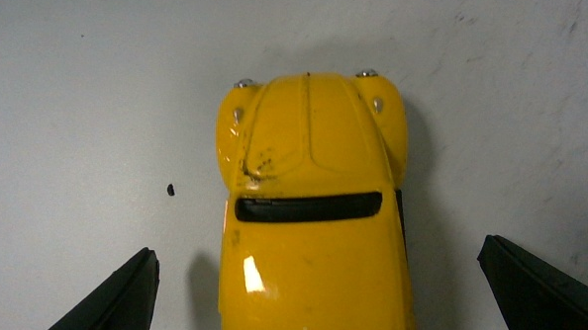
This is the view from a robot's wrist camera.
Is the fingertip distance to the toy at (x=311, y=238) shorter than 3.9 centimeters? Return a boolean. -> true
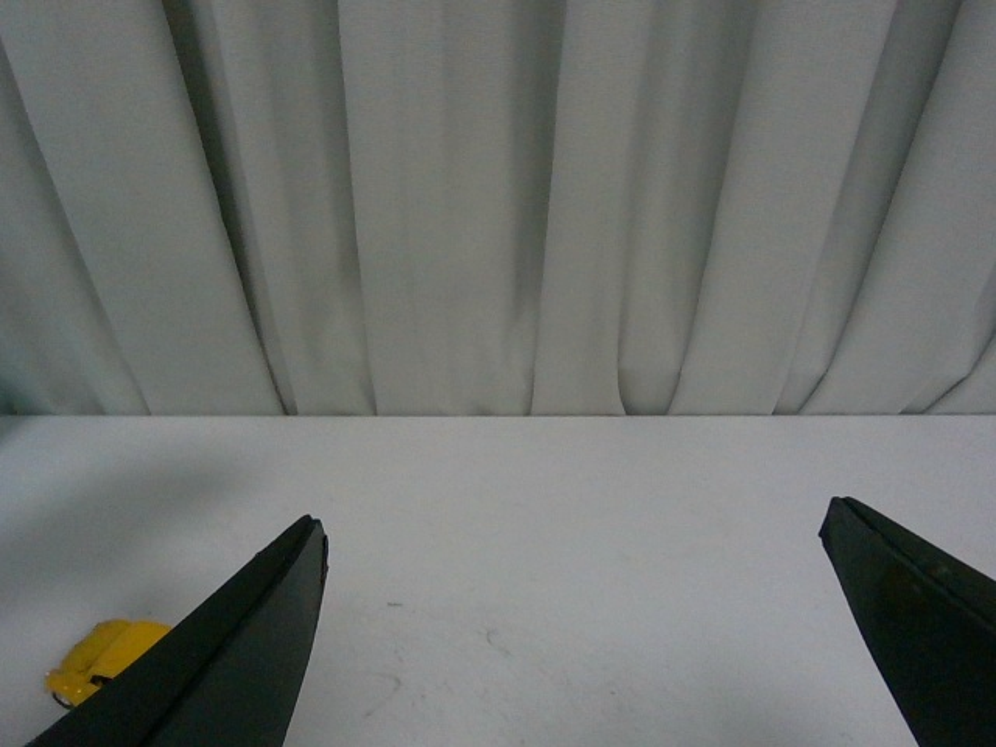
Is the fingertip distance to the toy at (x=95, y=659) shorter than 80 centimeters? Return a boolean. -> true
